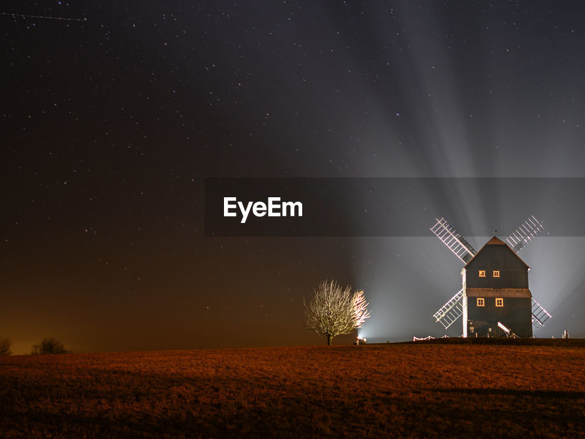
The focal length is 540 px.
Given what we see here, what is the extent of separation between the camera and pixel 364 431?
14145 millimetres

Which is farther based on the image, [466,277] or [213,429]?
[466,277]

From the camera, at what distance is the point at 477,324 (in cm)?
5054

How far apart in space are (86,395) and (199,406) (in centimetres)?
472

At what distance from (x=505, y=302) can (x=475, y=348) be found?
1713cm

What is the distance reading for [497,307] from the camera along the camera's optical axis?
5042 cm

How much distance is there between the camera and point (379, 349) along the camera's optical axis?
122ft

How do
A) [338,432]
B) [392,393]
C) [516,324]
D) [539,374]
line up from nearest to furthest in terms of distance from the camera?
[338,432] < [392,393] < [539,374] < [516,324]

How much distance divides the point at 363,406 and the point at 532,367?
12.5m

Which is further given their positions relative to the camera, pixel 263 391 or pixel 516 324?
pixel 516 324

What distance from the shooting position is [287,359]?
104 feet

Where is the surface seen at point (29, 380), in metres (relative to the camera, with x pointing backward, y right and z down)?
(-23.35, -10.82, 6.65)

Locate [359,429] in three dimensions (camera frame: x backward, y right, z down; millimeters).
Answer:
(-14410, 1779, 5536)

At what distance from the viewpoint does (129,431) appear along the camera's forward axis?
1468 cm

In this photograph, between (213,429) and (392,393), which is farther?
(392,393)

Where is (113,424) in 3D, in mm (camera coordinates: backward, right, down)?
(-15432, -4898, 5632)

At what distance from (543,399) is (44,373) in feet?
69.4

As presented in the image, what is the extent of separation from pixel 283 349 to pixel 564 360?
1912 centimetres

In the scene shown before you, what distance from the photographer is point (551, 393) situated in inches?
728

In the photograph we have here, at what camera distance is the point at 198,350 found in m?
40.9

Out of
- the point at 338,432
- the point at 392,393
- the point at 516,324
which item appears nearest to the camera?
the point at 338,432

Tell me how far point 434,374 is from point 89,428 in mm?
14800

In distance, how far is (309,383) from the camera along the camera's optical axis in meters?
21.7
